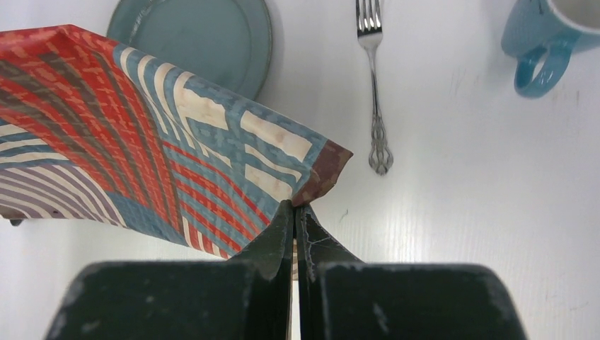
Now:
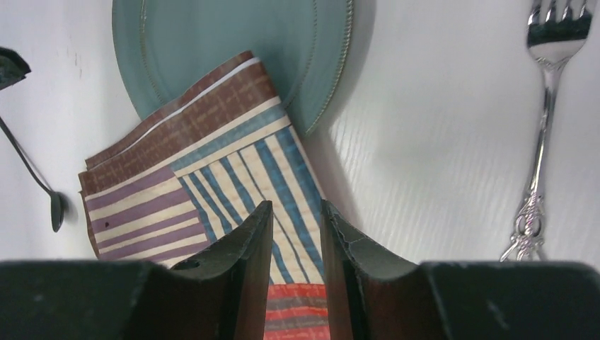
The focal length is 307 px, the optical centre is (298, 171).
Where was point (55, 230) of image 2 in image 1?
[17, 226]
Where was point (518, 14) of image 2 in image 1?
[351, 23]
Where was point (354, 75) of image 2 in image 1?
[274, 62]
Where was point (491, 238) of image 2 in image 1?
[362, 144]
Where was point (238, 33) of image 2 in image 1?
[198, 43]
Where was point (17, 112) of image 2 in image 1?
out of view
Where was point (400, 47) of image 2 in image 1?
[298, 44]
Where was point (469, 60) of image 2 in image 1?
[333, 47]
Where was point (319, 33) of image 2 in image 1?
[251, 37]
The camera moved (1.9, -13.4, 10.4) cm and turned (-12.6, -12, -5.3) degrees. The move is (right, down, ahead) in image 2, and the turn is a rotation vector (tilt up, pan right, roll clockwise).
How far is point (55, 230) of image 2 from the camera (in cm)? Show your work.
Match in image 1: (17, 226)
Lens distortion: small
With the camera's turn undone = (17, 226) rotated by (12.6, 12, 5.3) degrees = (118, 135)
Disparity in y = 135 - 230 = -95 px
Pixels from centre = 135 - 171 = -36 px
Depth = (focal length * move down - pixels from centre * move ahead) / disparity = (307 * (-13.4) - (-36) * 10.4) / (-95) = (-4113.8 - (-374.4)) / (-95) = -3739.4 / (-95) = 39.4 cm
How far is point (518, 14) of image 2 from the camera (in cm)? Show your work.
Match in image 1: (351, 23)
Lens distortion: small
With the camera's turn undone = (351, 23) rotated by (12.6, 12, 5.3) degrees = (456, -77)
Disparity in y = -77 - 14 = -91 px
Pixels from centre = -77 - 171 = -248 px
Depth = (focal length * move down - pixels from centre * move ahead) / disparity = (307 * (-13.4) - (-248) * 10.4) / (-91) = (-4113.8 - (-2579.2)) / (-91) = -1534.6 / (-91) = 16.9 cm
